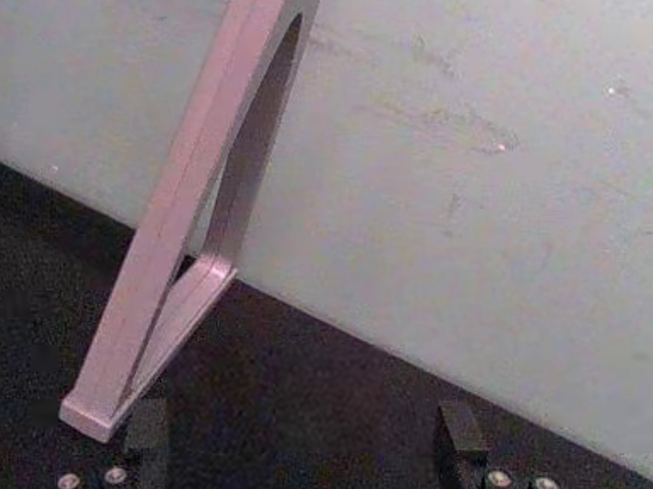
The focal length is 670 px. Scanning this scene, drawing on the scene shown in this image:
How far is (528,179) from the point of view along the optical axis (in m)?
0.393

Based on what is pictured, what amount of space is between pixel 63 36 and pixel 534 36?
288mm

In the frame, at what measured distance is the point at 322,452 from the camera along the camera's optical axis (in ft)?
1.138

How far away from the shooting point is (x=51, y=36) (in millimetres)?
418

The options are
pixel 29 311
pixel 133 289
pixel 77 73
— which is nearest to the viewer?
pixel 133 289

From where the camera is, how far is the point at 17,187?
436 mm

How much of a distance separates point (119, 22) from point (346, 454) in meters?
0.290

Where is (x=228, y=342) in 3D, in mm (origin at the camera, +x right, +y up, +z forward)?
(-57, -57, 390)

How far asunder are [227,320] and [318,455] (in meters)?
0.103

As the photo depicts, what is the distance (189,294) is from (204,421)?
0.086 m

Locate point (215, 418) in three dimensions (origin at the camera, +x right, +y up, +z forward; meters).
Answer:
(-0.056, -0.087, 0.336)

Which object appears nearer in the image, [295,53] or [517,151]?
[295,53]

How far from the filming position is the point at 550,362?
1.420 feet

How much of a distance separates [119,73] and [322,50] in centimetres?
13.6

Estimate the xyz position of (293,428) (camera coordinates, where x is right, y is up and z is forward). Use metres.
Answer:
(-0.018, -0.096, 0.353)

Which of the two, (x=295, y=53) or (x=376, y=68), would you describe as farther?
(x=376, y=68)

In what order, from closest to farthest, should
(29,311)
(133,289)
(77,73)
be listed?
(133,289) < (29,311) < (77,73)

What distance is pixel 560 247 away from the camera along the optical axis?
40.5 centimetres

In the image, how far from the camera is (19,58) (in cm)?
42.9

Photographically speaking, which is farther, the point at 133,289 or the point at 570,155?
the point at 570,155

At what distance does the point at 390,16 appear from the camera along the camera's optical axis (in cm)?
37.2

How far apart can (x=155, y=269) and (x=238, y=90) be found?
8.2cm

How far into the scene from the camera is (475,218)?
407 millimetres
